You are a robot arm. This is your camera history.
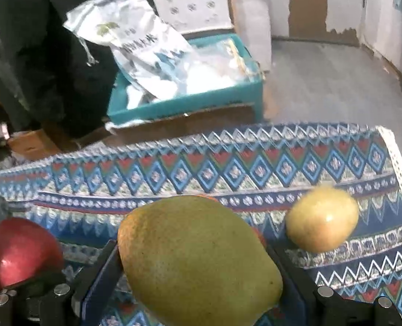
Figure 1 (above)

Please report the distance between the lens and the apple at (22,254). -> The apple at (22,254) sits about 11.6 centimeters away.
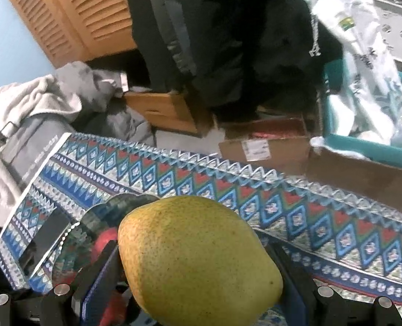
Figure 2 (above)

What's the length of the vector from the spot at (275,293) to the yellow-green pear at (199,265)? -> Somewhere around 3.5 centimeters.
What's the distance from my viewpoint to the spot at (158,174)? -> About 37.4 centimeters.
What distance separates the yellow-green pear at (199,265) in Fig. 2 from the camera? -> About 7.5 centimeters.
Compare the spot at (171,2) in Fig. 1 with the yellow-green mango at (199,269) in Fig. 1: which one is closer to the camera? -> The yellow-green mango at (199,269) in Fig. 1 is in front.
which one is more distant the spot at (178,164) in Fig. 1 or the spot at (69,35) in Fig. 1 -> The spot at (69,35) in Fig. 1 is farther.
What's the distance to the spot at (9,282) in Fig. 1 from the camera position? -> Depth: 10.3 centimeters.
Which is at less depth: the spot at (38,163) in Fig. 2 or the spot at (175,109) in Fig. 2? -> The spot at (38,163) in Fig. 2.
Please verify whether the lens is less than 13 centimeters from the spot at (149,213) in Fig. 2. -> Yes
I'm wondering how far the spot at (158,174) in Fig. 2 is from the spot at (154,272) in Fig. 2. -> The distance is about 30.2 centimeters.
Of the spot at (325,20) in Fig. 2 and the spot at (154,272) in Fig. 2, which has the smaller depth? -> The spot at (154,272) in Fig. 2 is nearer.
